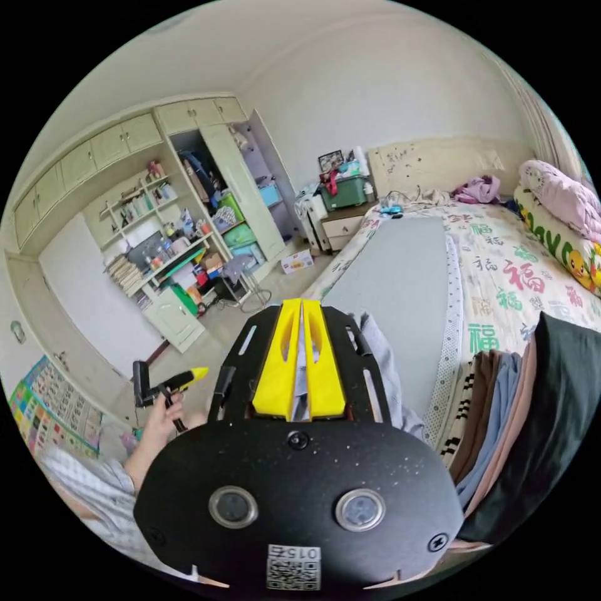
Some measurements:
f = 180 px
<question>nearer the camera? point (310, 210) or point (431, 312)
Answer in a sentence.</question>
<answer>Comparing point (310, 210) and point (431, 312), the smaller distance from the camera belongs to point (431, 312).</answer>
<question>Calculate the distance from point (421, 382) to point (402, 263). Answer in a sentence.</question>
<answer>Taking depth into account, point (421, 382) and point (402, 263) are 1.9 ft apart.</answer>
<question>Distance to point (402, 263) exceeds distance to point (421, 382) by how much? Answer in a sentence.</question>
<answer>Relative to the camera, point (402, 263) is deeper than point (421, 382) by 1.3 ft.</answer>
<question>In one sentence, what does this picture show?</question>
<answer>It shows a fisheye view of a cluttered bedroom, with a black and yellow gripper in front of a bed that has a gray board and folded fabrics on it.</answer>
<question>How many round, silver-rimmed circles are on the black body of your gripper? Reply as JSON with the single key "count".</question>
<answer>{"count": 2}</answer>
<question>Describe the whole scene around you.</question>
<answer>You are in a bedroom, with a black gripper with yellow fingers in the foreground and a long gray board lying on a bed with a patterned sheet. Folded fabrics in brown, blue, pink and black are lined up at the near right, and bedding is piled at the far right. On the left, a person's hand holds a device with a yellow tip, in front of a cluttered desk, shelves and an open wardrobe.</answer>
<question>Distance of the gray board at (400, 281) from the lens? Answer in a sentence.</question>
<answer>From the look of it, the gray board at (400, 281) is 2.1 ft from the camera.</answer>
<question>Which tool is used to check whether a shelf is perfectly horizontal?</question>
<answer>A spirit level</answer>
